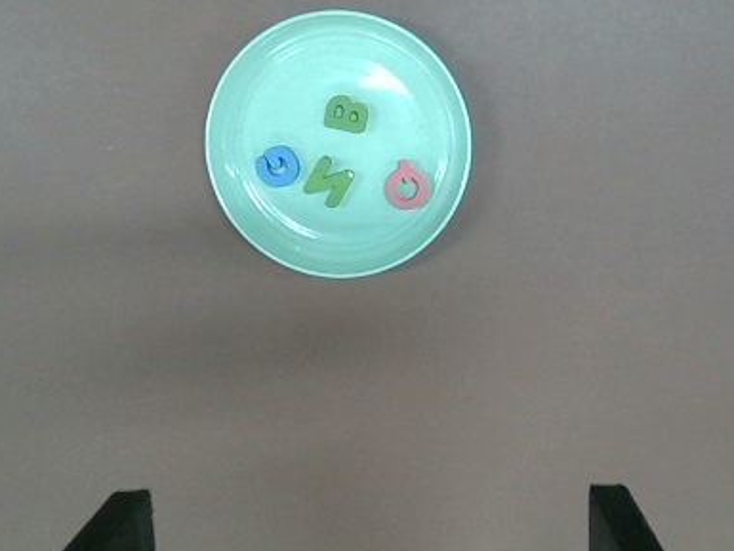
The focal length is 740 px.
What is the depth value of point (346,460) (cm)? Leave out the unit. 63.5
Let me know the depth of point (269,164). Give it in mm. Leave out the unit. 571
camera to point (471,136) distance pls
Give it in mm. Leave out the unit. 559
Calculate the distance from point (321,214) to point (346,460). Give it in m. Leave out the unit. 0.212
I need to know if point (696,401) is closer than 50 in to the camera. yes
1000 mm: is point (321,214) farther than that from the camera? no
